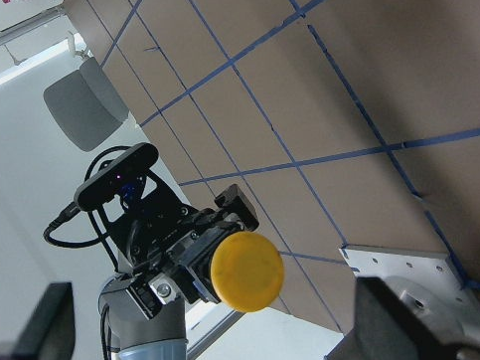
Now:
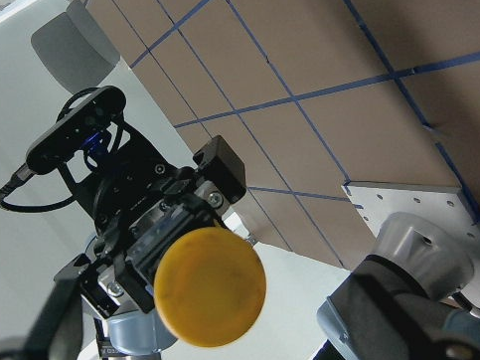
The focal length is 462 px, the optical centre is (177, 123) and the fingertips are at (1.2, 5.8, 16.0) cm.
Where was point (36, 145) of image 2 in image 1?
[85, 188]
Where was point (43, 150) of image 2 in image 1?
[90, 192]
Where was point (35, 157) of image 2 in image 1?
[83, 197]
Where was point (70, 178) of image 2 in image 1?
[105, 218]
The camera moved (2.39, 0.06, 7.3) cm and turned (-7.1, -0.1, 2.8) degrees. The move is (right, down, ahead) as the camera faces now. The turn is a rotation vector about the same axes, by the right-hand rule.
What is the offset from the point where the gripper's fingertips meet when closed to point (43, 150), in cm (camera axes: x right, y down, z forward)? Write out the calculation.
Match in image 1: (90, 192)
Lens distortion: small
With the camera's turn undone = (90, 192) rotated by (7.1, 0.1, -2.8) degrees = (94, 138)
Parallax in x = 94 - 43 = 51 px
Pixels from centre = 94 - 177 = -83 px
Depth = (focal length * move right - pixels from centre * move ahead) / parallax = (462 * 2.39 - (-83) * 7.3) / 51 = (1104.18 - (-605.9)) / 51 = 1710.08 / 51 = 33.5 cm
Right of the camera = (x - centre x) * depth / focal length = (43 - 177) * 33.5 / 462 = -9.7 cm
Down from the camera = (y - centre y) * depth / focal length = (150 - 123) * 33.5 / 462 = 2.0 cm
From the fingertips = (right, down, depth) - fingertips = (-9.7, 2.0, 33.5) - (1.2, 5.8, 16.0) = (-10.9, -3.8, 17.5) cm
Between the fingers? no
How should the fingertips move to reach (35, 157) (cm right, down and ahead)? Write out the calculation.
Match in image 1: (83, 197)
Lens distortion: small
With the camera's turn undone = (83, 197) rotated by (7.1, 0.1, -2.8) degrees = (87, 144)
Parallax in x = 87 - 35 = 52 px
Pixels from centre = 87 - 177 = -90 px
Depth = (focal length * move right - pixels from centre * move ahead) / parallax = (462 * 2.39 - (-90) * 7.3) / 52 = (1104.18 - (-657)) / 52 = 1761.18 / 52 = 33.9 cm
Right of the camera = (x - centre x) * depth / focal length = (35 - 177) * 33.9 / 462 = -10.4 cm
Down from the camera = (y - centre y) * depth / focal length = (157 - 123) * 33.9 / 462 = 2.5 cm
From the fingertips = (right, down, depth) - fingertips = (-10.4, 2.5, 33.9) - (1.2, 5.8, 16.0) = (-11.6, -3.3, 17.9) cm
Between the fingers? no
